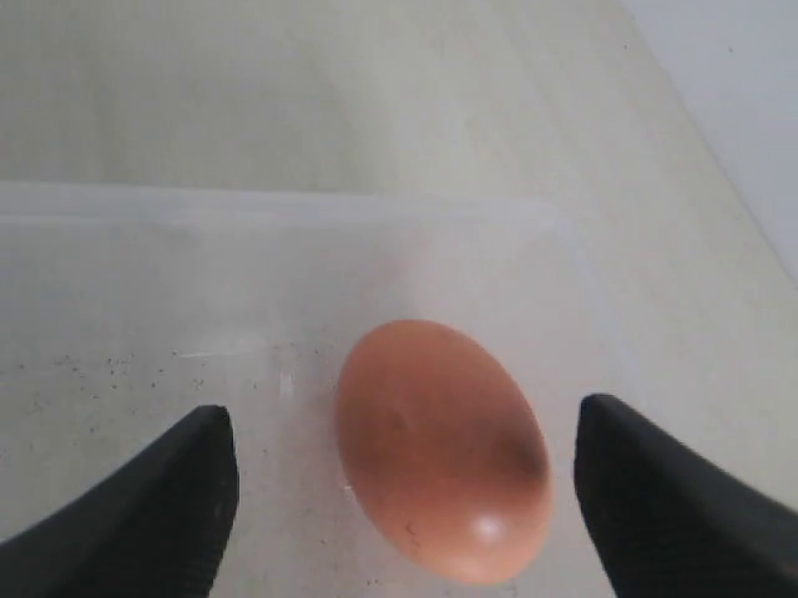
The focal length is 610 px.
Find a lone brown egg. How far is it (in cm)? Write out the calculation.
Position in the image: (443, 449)
Edges: (366, 335), (521, 569)
Size in the image = √((521 - 366)² + (569 - 335)²) = 281 px
True size ≈ 5.5 cm
Depth = focal length · true size / size in the image = 610 · 5.5 / 281 = 11.9 cm
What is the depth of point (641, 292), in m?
0.240
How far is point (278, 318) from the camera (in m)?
0.166
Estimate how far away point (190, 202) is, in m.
0.172
